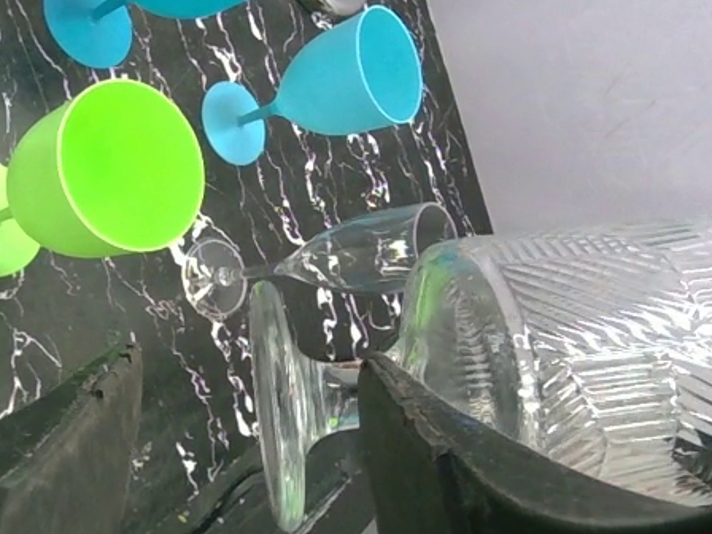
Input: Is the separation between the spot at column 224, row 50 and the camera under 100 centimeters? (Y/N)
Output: Y
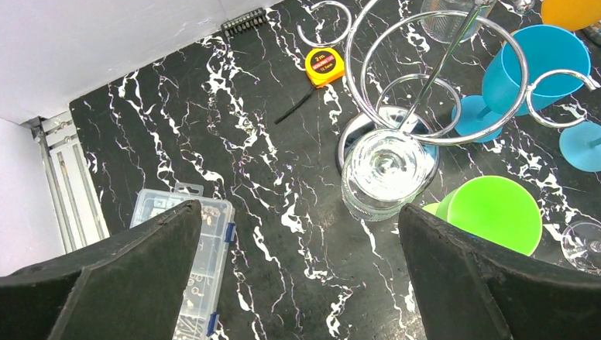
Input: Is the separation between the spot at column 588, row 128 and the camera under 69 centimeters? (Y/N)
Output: Y
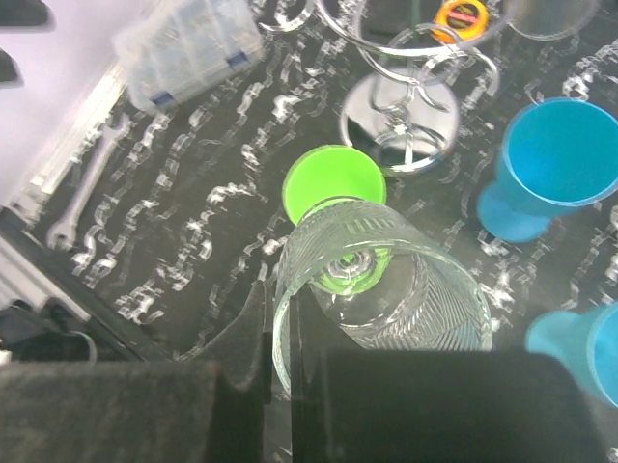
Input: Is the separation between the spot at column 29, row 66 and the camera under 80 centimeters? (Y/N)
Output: Y
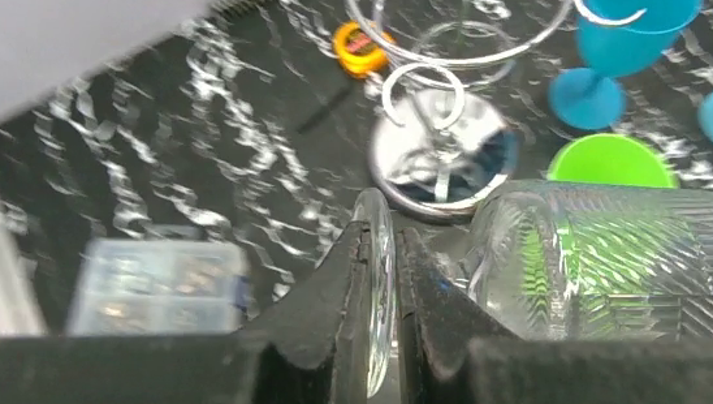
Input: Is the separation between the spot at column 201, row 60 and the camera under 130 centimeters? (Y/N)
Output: Y
